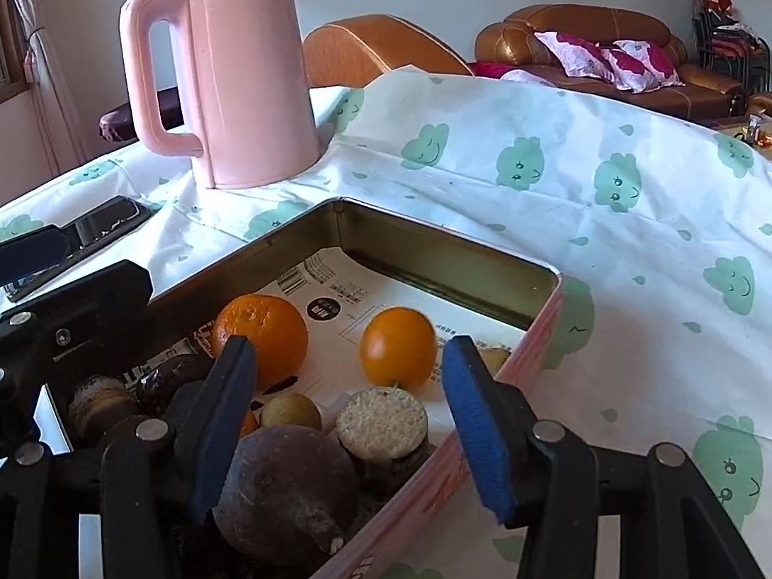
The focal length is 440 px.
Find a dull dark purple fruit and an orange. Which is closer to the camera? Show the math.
Dull dark purple fruit: at (288, 504), depth ≈ 10.5 cm
Orange: at (268, 322), depth ≈ 19.0 cm
Depths: 10.5 < 19.0
Closer to the camera: dull dark purple fruit
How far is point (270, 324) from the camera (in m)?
0.189
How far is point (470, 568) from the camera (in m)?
0.114
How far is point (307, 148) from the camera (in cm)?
43.1
